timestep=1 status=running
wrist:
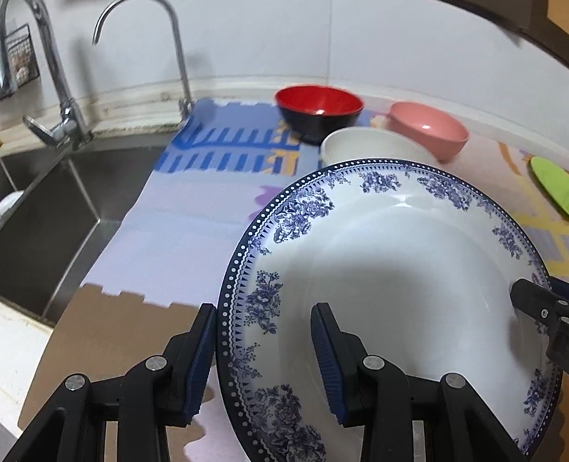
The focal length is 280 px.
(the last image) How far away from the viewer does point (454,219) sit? Close to 161 mm.
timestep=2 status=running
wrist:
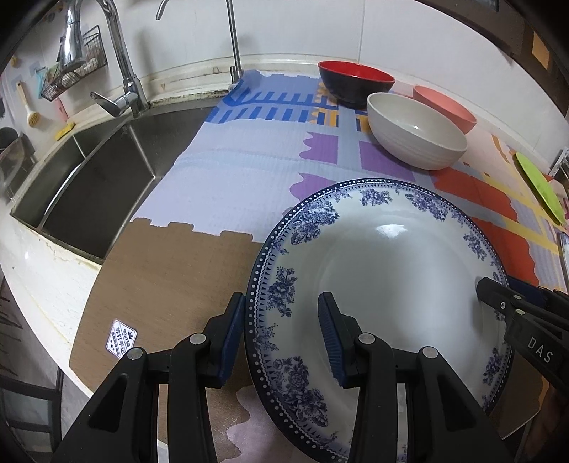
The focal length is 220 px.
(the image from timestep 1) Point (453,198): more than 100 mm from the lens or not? Yes
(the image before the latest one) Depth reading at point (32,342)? Somewhere near 164 mm.
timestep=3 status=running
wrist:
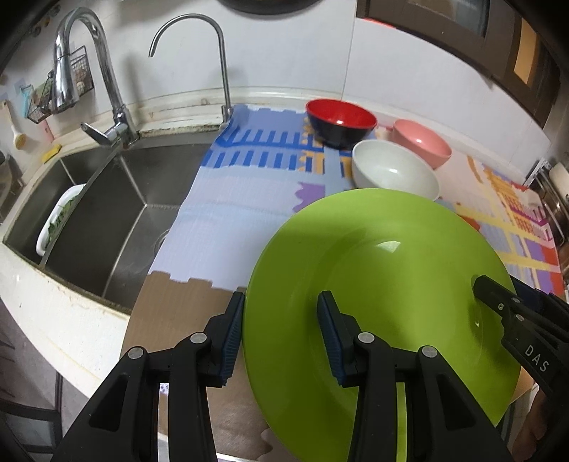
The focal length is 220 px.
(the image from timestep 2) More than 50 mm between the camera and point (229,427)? Yes
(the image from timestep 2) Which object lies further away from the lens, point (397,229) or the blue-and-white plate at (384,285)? The farther one is point (397,229).
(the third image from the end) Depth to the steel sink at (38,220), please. The steel sink at (38,220) sits about 374 mm away.
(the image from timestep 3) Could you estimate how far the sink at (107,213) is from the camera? It's roughly 384 mm from the lens.
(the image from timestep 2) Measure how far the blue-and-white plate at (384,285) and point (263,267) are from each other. I get 80 mm.
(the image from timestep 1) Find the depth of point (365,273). I'd estimate 140 mm.
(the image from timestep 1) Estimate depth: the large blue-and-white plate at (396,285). It's roughly 140 mm from the lens.
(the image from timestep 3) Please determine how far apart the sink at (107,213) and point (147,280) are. Around 333 mm, point to point.
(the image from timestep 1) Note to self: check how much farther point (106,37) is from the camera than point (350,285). 231 mm.
